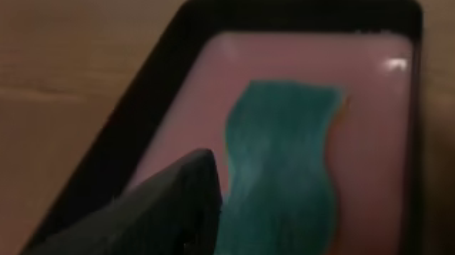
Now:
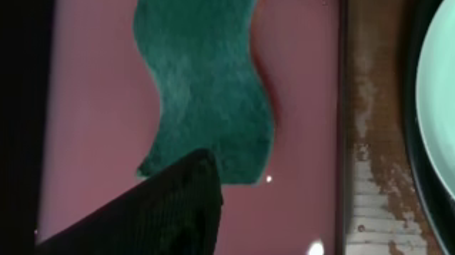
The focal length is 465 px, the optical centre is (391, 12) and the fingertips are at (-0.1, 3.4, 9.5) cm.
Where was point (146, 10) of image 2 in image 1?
[241, 107]
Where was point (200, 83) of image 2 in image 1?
[274, 162]
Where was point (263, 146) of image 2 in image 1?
[322, 232]
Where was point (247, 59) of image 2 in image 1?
[320, 157]
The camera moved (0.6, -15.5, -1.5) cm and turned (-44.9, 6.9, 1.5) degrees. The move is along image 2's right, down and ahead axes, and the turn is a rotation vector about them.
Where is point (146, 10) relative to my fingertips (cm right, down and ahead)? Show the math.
In image 1: (241, 107)
Lens distortion: small
Corrected for the turn = (241, 107) rotated by (44.9, -6.9, -1.5) degrees = (138, -294)
Disparity in y = -294 - 10 = -304 px
Pixels from centre = -294 - 12 = -306 px
Depth = (focal length * move down - pixels from centre * move ahead) / disparity = (465 * (-15.5) - (-306) * (-1.5)) / (-304) = (-7207.5 - 459) / (-304) = -7666.5 / (-304) = 25.2 cm
Right of the camera = (x - centre x) * depth / focal length = (146 - 391) * 25.2 / 465 = -13.3 cm
Down from the camera = (y - centre y) * depth / focal length = (10 - 12) * 25.2 / 465 = -0.1 cm
From the fingertips = (right, down, depth) - fingertips = (-13.3, -0.1, 25.2) - (-0.1, 3.4, 9.5) = (-13.2, -3.5, 15.7) cm
Between the fingers? no
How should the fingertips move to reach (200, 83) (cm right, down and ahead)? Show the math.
In image 1: (274, 162)
Lens distortion: small
Corrected for the turn = (274, 162) rotated by (44.9, -6.9, -1.5) degrees = (198, -223)
Disparity in y = -223 - 83 = -306 px
Pixels from centre = -223 - 12 = -235 px
Depth = (focal length * move down - pixels from centre * move ahead) / disparity = (465 * (-15.5) - (-235) * (-1.5)) / (-306) = (-7207.5 - 352.5) / (-306) = -7560 / (-306) = 24.7 cm
Right of the camera = (x - centre x) * depth / focal length = (200 - 391) * 24.7 / 465 = -10.1 cm
Down from the camera = (y - centre y) * depth / focal length = (83 - 12) * 24.7 / 465 = 3.8 cm
From the fingertips = (right, down, depth) - fingertips = (-10.1, 3.8, 24.7) - (-0.1, 3.4, 9.5) = (-10.0, 0.4, 15.2) cm
Between the fingers? no
